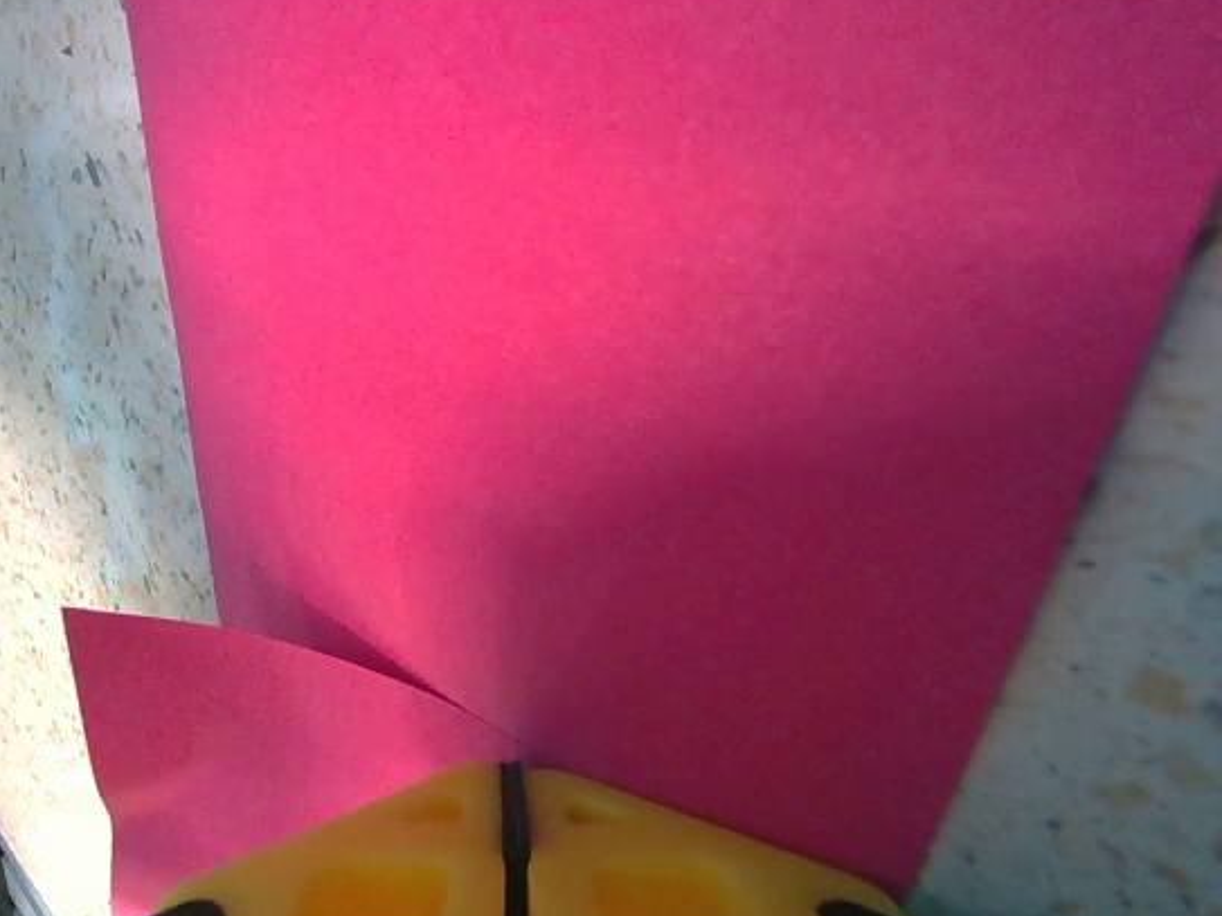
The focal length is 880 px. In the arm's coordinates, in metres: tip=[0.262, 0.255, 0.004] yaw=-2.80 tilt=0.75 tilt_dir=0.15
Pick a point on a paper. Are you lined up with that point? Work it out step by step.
Paper: at (638, 271)
Spot straight below the gripper: (525, 804)
Error right in the picture ≈ 0.012 m
Error up in the picture ≈ 0.056 m
Picture right, in the arm's axes = (cos(yaw), sin(yaw)) = (cos(-2.80), sin(-2.80)) = (-0.942, -0.335)
Picture up, in the arm's axes = (-sin(yaw), cos(yaw)) = (0.335, -0.942)
Move = error right × picture right + error up × picture up = 0.012 × (-0.942, -0.335) + 0.056 × (0.335, -0.942) = (0.007, -0.057) m
Goal = tip + move = (0.262, 0.255) + (0.007, -0.057) = (0.269, 0.198) m
Distance to move = √(0.007² + (-0.057)²) = 0.057 m
Lined up (within 0.02 m)? 0.057 ≥ 0.02, so no
